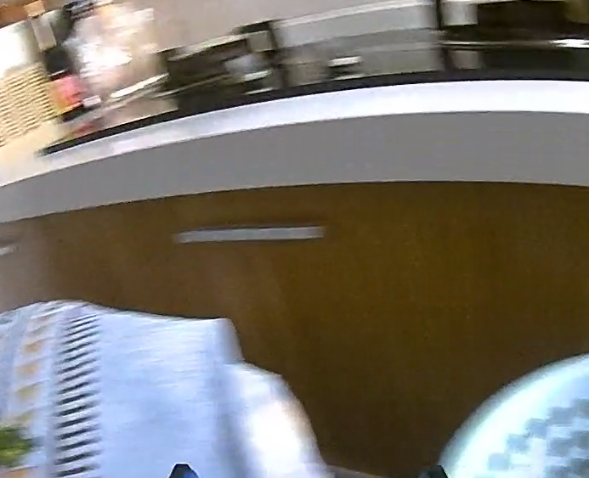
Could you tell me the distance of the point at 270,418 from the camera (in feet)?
0.936

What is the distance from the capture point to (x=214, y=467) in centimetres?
25.2

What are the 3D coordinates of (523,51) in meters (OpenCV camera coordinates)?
(0.212, -0.190, 0.446)

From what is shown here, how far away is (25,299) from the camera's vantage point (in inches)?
29.05

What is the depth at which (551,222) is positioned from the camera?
1.102 feet

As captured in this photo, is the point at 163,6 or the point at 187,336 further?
the point at 163,6

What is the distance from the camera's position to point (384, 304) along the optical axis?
44.3 centimetres

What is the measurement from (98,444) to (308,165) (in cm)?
24.2

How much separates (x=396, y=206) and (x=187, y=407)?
8.21 inches

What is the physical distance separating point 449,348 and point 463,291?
6.4 cm

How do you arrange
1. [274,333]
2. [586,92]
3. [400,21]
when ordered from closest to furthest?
[586,92] → [274,333] → [400,21]

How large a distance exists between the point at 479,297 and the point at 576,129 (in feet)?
0.539

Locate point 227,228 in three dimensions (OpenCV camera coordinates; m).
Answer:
(-0.060, -0.010, 0.468)

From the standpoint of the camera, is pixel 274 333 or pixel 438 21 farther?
pixel 438 21

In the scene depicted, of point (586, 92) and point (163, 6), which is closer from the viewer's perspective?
point (586, 92)

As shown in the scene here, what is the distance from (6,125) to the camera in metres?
0.852

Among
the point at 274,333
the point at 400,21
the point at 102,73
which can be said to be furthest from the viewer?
the point at 102,73

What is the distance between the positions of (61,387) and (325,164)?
0.249 metres

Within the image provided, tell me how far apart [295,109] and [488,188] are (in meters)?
0.159

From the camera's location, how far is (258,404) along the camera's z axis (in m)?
0.292

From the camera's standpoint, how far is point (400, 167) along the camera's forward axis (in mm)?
354

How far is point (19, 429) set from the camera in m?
0.299

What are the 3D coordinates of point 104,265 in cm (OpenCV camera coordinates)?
(-22.4, 2.4, 59.1)
